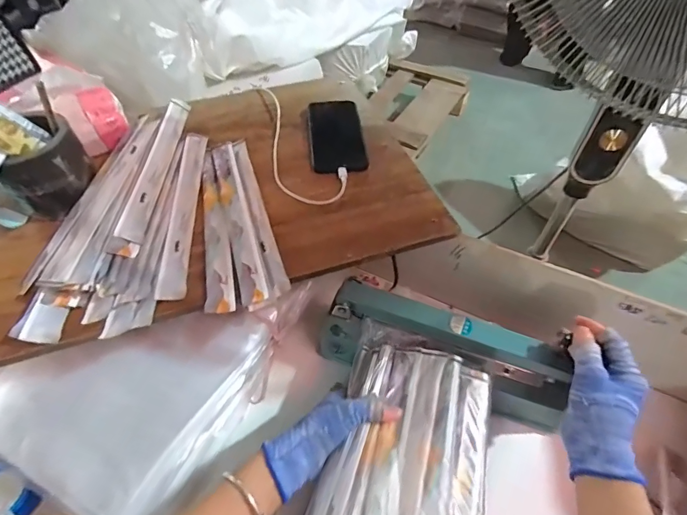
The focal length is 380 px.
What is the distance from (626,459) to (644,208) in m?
1.040

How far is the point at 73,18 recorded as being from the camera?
890mm

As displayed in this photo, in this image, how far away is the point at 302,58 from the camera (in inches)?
50.99

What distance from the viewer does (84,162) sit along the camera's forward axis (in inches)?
18.56

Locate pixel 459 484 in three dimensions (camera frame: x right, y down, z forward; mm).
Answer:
(102, 200, 338)

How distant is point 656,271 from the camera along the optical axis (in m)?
1.202

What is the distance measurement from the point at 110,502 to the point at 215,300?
208mm

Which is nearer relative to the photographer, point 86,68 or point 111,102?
point 111,102

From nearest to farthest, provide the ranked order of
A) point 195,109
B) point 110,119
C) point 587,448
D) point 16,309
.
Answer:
point 587,448 → point 16,309 → point 110,119 → point 195,109

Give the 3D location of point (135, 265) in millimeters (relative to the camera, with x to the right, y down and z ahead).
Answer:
(-221, 9, 409)

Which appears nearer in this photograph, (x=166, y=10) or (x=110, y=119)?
(x=110, y=119)

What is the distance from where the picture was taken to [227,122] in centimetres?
62.5

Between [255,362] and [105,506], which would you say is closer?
[105,506]

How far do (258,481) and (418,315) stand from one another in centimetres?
22.9

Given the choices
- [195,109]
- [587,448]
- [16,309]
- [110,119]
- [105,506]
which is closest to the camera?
[587,448]

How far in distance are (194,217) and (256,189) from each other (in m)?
0.086

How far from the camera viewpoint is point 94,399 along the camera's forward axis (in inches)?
15.91

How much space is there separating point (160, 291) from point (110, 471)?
0.595 feet

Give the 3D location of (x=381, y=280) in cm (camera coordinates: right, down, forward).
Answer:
(5.9, 3.5, 60.3)

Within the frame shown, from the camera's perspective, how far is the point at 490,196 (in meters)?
1.389

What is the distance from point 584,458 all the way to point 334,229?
12.75 inches

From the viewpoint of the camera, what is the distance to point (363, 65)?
155.5cm

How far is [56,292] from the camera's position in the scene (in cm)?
38.5
